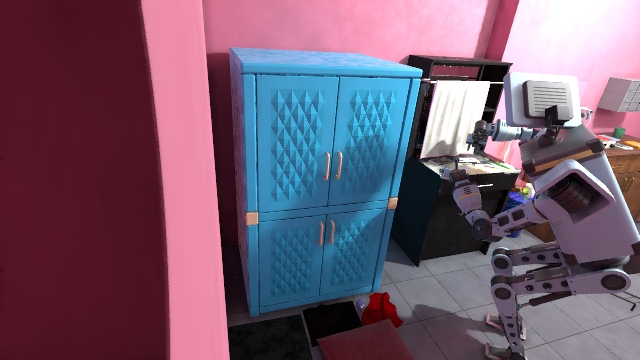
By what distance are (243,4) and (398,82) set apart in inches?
37.45

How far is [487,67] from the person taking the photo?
88.55 inches

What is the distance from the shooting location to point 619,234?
45.77 inches

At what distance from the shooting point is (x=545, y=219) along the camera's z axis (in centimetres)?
116.6

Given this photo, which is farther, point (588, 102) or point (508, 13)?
point (588, 102)

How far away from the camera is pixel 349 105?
1.384 metres

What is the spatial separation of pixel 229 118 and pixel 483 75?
1.777 metres

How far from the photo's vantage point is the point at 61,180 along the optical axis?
0.740 ft

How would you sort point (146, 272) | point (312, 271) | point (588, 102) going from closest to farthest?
point (146, 272), point (312, 271), point (588, 102)

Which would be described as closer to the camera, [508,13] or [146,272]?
[146,272]

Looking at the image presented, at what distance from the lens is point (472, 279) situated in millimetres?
2148

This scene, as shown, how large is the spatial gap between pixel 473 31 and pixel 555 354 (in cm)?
199.1

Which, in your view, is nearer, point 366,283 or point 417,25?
point 366,283

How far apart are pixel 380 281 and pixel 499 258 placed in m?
0.722

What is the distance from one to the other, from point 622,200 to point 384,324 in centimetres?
113.0

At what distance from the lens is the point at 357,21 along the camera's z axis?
75.91 inches

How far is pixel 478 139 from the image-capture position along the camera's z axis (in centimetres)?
195.8

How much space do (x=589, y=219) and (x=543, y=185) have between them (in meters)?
0.175

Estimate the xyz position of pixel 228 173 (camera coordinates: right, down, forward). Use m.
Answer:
(-0.595, -0.042, 2.098)

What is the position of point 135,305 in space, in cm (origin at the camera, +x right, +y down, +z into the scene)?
(-22.0, 15.0, 38.6)

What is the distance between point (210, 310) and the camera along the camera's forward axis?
0.199 ft

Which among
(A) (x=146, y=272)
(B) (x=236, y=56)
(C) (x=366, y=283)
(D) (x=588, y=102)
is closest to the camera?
(A) (x=146, y=272)

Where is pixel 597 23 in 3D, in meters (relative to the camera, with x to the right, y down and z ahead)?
(1.964, -1.107, 2.284)
